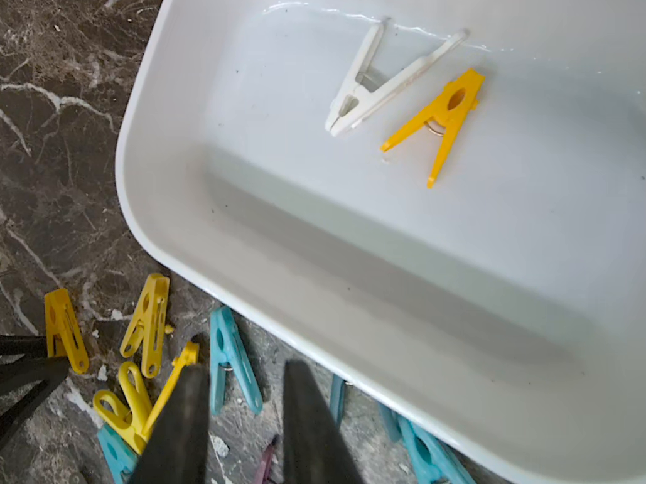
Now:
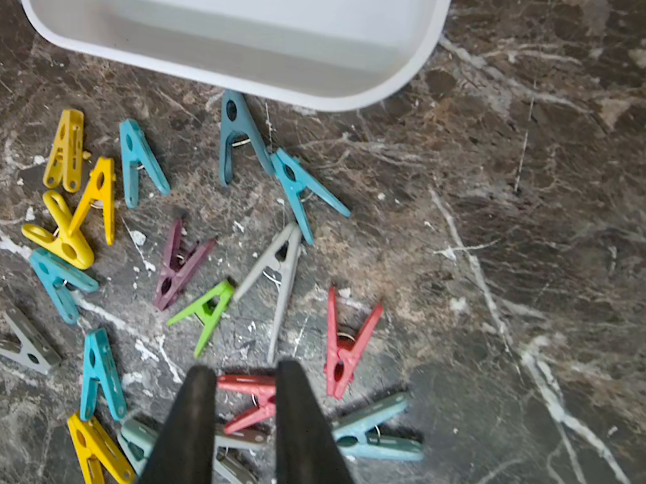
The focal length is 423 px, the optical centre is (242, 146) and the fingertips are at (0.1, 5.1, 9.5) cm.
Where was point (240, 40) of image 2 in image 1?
[368, 247]
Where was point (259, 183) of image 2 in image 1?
[377, 435]
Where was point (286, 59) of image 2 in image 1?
[425, 288]
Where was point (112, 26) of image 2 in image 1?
[209, 187]
